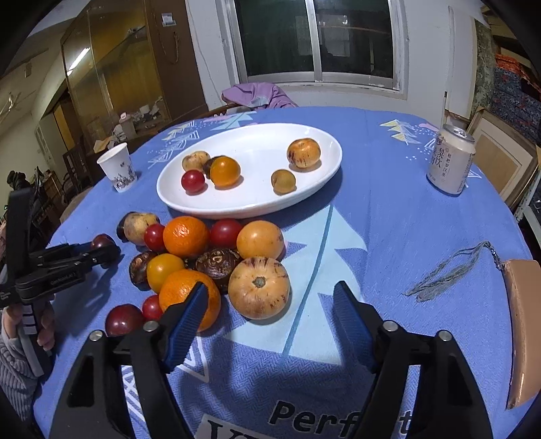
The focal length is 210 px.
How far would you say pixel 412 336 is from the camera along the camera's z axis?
0.214 ft

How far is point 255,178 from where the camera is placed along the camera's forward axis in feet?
0.895

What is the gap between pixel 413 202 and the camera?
0.705ft

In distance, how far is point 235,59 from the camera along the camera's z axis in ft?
3.580

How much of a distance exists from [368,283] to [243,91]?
1.187 m

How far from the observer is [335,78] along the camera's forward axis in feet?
3.485

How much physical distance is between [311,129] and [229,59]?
1310mm

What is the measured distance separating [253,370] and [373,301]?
10.4cm

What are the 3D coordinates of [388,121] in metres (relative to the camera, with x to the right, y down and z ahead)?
(0.288, -0.269, 0.404)

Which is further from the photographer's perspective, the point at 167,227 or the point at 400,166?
the point at 400,166

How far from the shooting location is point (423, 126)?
0.374 metres

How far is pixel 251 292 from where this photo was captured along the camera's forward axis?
135 millimetres

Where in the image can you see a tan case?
[522,323]

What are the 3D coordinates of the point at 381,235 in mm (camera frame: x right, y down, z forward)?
(110, 5, 188)

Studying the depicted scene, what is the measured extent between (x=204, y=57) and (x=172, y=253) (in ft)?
5.030

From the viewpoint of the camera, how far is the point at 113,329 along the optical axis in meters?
0.114

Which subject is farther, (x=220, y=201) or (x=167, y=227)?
(x=220, y=201)

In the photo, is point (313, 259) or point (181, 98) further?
point (181, 98)
